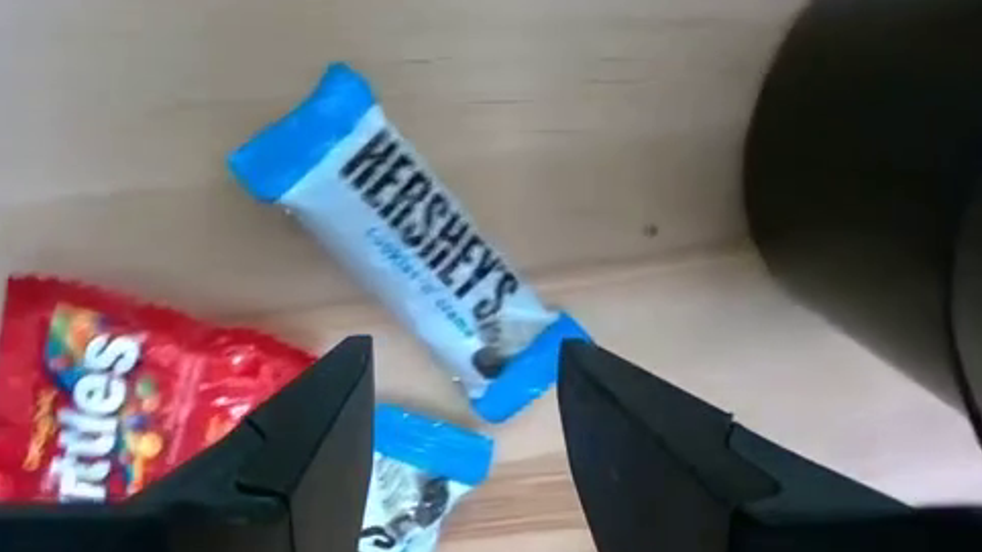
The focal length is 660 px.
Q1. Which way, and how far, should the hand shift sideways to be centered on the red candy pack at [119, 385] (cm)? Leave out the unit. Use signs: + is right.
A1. -7.4

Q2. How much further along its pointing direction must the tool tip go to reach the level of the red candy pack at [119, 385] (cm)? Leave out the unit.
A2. 3.0

